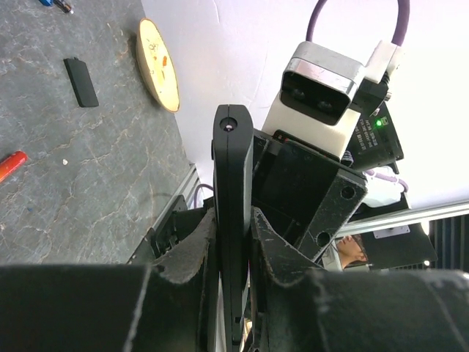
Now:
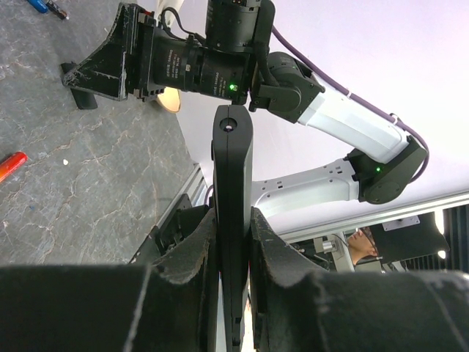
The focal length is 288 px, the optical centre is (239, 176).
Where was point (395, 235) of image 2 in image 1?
[385, 243]
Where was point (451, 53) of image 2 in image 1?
[448, 67]
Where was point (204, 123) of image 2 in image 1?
[202, 124]
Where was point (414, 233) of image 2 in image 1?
[404, 241]
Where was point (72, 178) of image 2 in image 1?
[71, 179]
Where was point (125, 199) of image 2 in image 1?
[123, 200]
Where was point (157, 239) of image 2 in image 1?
[153, 241]
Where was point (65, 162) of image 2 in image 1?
[65, 162]
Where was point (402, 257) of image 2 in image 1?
[391, 264]
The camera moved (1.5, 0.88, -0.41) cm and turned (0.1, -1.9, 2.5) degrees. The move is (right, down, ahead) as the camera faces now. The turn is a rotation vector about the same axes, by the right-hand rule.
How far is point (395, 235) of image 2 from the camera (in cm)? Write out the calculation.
Match in image 1: (385, 243)
Lens distortion: small
With the camera's turn undone = (385, 243) rotated by (-0.1, 1.9, -2.5) degrees = (400, 238)
Disparity in x = 400 - 395 = 5 px, too small to triangulate
Depth by eye ≈ 97.5 cm
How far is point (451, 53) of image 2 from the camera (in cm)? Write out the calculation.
Match in image 1: (448, 67)
Lens distortion: small
With the camera's turn undone = (448, 67) rotated by (-0.1, 1.9, -2.5) degrees = (458, 55)
Disparity in x = 458 - 451 = 7 px, too small to triangulate
Depth by eye ≈ 70.3 cm
